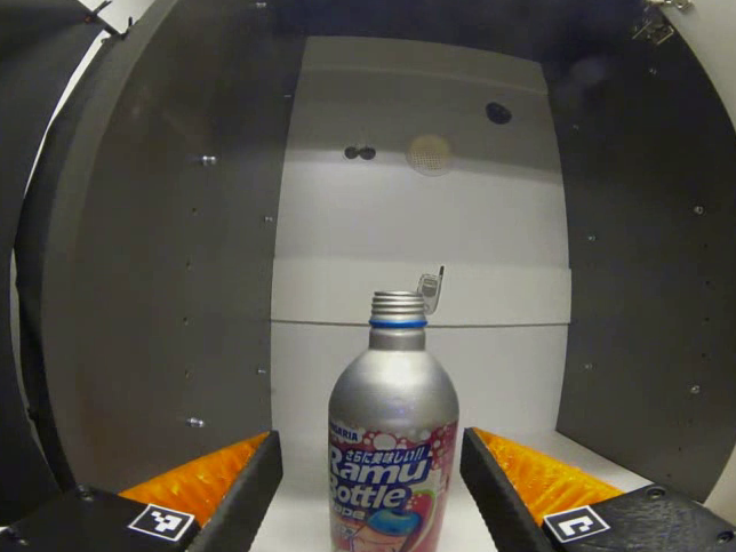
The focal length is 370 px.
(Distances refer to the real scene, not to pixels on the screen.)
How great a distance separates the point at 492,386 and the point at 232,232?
0.965 feet

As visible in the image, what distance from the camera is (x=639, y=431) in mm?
215

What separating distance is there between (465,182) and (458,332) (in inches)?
6.94

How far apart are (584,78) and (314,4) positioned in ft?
1.06

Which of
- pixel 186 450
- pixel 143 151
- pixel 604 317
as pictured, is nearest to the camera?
pixel 143 151

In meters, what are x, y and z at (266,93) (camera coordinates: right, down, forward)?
(-0.089, -0.179, 0.271)

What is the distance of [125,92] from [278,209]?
0.804ft

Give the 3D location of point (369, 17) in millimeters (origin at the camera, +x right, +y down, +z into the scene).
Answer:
(-2, -359, 342)

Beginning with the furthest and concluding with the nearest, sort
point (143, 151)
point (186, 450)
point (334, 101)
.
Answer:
1. point (334, 101)
2. point (186, 450)
3. point (143, 151)

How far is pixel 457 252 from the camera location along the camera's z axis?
1.159ft

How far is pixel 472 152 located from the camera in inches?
14.51

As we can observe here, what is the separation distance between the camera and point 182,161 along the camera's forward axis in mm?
157

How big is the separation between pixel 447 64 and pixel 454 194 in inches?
8.22

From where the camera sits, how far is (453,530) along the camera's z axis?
0.643 feet

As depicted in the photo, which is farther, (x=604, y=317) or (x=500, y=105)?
(x=500, y=105)

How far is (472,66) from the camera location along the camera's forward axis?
1.260ft

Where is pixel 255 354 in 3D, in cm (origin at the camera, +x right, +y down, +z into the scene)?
(-9.4, 7.5, 28.9)

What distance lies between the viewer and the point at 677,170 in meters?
0.19

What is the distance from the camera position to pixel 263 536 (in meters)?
0.18

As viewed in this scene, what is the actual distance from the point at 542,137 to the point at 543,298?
0.728 feet

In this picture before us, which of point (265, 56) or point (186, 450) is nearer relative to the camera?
point (186, 450)

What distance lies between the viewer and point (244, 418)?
0.830 feet

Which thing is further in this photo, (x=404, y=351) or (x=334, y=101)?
(x=334, y=101)
